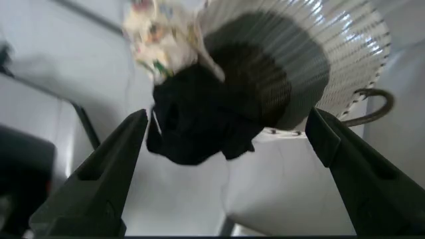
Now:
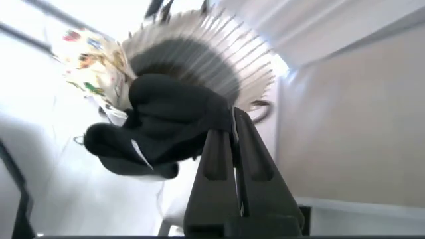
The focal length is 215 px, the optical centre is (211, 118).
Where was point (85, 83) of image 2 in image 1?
[154, 63]
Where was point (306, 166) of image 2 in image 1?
[410, 176]
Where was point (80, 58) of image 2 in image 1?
[150, 31]
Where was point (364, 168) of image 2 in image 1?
out of view
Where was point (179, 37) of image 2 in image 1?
[258, 11]
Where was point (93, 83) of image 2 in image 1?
[163, 62]
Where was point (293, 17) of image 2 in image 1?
out of view
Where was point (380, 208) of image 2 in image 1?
out of view
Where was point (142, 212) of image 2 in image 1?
[206, 203]
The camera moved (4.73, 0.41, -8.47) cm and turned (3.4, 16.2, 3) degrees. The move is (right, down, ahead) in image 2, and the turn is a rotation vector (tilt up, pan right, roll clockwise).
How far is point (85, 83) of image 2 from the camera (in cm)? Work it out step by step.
In image 1: (154, 63)
Lens distortion: small
Corrected for the turn = (154, 63) rotated by (-3.4, -16.2, -3) degrees = (80, 75)
Disparity in y = 75 - 83 = -8 px, too small to triangulate
Estimated depth ≈ 34.7 cm
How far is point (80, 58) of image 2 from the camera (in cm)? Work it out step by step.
In image 1: (150, 31)
Lens distortion: small
Corrected for the turn = (150, 31) rotated by (-3.4, -16.2, -3) degrees = (74, 40)
Disparity in y = 40 - 58 = -18 px
Pixels from centre = 40 - 118 = -78 px
Depth = (focal length * move down - pixels from centre * move ahead) / disparity = (215 * 0.41 - (-78) * (-8.47)) / (-18) = (88.15 - 660.66) / (-18) = -572.51 / (-18) = 31.8 cm
